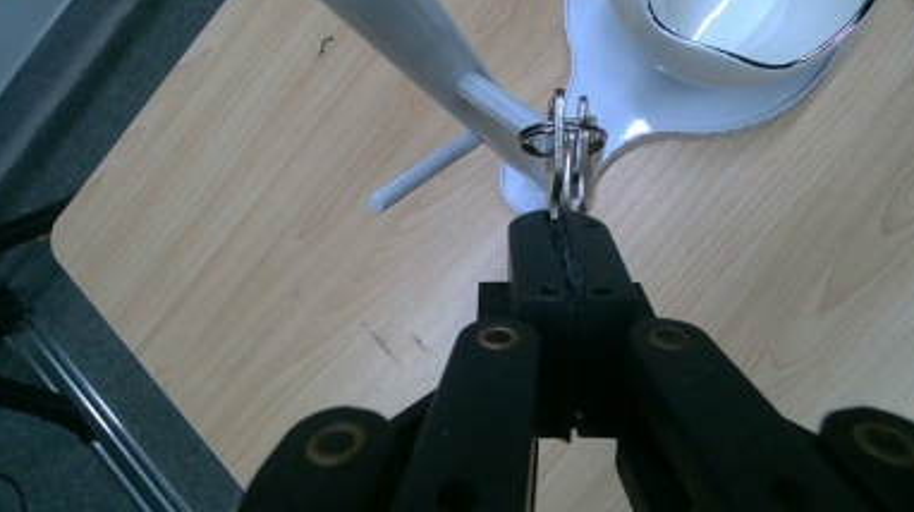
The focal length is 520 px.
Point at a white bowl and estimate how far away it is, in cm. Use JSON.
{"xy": [738, 8], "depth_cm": 30.9}
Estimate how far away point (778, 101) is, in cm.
30.0
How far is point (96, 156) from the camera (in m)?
1.175
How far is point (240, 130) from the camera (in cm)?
39.2
